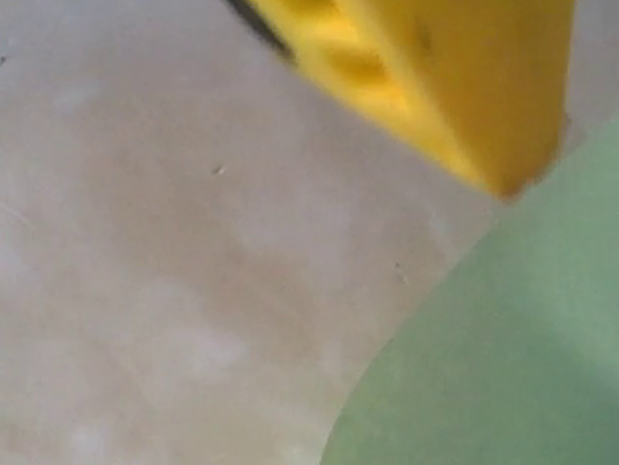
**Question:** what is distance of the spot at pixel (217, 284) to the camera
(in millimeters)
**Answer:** ~143 millimeters

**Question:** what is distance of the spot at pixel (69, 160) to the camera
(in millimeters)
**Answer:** ~145 millimeters

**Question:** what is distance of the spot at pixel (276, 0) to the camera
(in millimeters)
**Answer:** ~83 millimeters

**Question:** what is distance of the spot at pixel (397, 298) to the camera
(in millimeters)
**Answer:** ~152 millimeters

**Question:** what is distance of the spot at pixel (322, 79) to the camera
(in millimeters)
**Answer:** ~95 millimeters

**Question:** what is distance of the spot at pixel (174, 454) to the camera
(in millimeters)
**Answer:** ~129 millimeters

